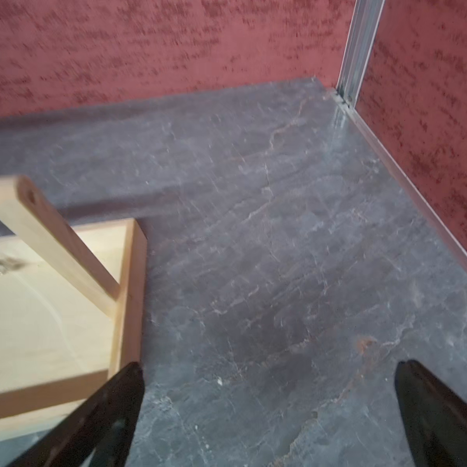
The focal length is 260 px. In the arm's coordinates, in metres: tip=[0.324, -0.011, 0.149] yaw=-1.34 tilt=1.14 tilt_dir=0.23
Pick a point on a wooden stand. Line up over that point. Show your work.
Wooden stand: at (15, 343)
Going straight down, the gripper lands at: (268, 418)
Offset right in the image: about -0.216 m
Offset up in the image: about 0.046 m
Image right, in the arm's axes = (cos(yaw), sin(yaw)) = (cos(-1.34), sin(-1.34)) = (0.229, -0.973)
Image up, in the arm's axes = (-sin(yaw), cos(yaw)) = (0.973, 0.229)
Move = offset right * image right + offset up * image up = -0.216 * (0.229, -0.973) + 0.046 * (0.973, 0.229) = (-0.005, 0.221) m
Goal = tip + move = (0.324, -0.011) + (-0.005, 0.221) = (0.319, 0.210) m
Distance to move = sqrt((-0.005)^2 + 0.221^2) = 0.221 m
Already lined up (within 0.02 m)? 0.221 >= 0.02, so no
